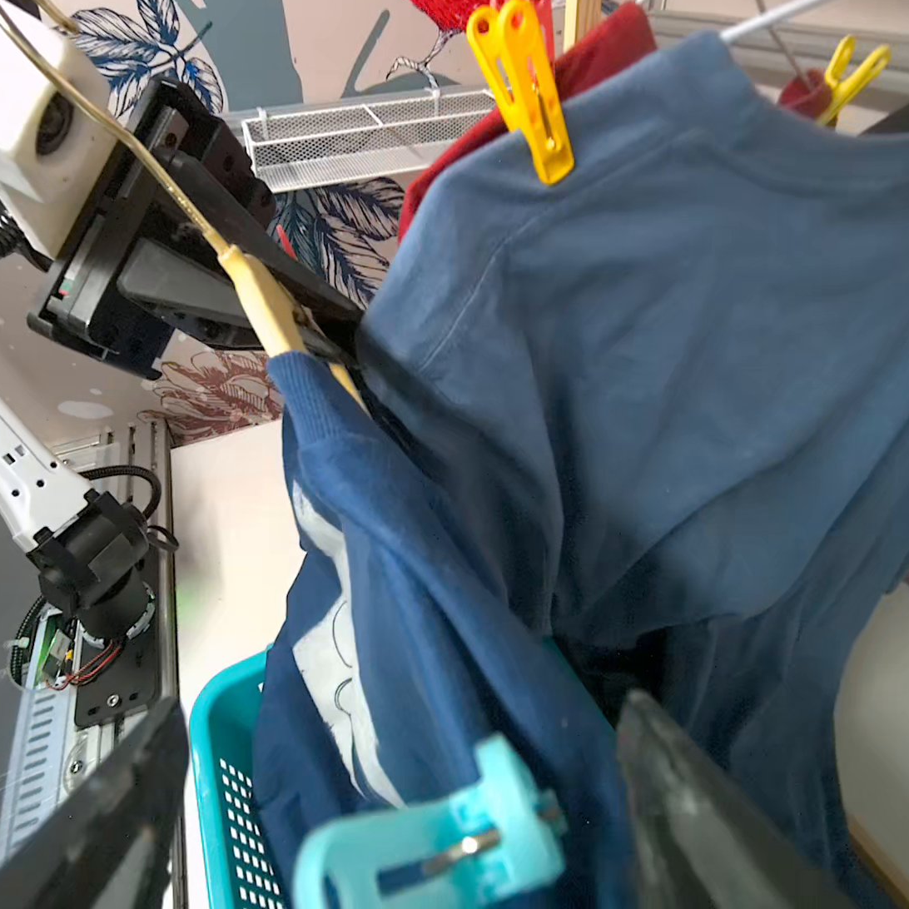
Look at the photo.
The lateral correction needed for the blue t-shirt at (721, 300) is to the right.
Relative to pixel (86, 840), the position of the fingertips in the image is higher.
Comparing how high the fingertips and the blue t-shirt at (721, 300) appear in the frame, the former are lower.
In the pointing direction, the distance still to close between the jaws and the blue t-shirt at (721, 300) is 19.2 centimeters.
